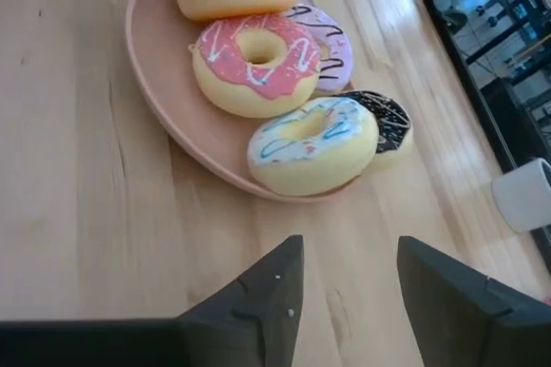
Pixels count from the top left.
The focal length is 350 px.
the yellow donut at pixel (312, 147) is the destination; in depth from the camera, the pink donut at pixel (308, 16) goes closer
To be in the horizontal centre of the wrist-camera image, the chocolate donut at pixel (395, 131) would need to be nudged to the left.
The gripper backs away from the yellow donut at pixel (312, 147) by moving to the right.
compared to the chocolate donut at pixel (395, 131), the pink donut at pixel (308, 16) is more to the left in this shot.
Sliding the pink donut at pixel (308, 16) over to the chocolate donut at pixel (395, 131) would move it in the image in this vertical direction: down.
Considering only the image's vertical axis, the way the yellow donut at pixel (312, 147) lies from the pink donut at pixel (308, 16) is down.
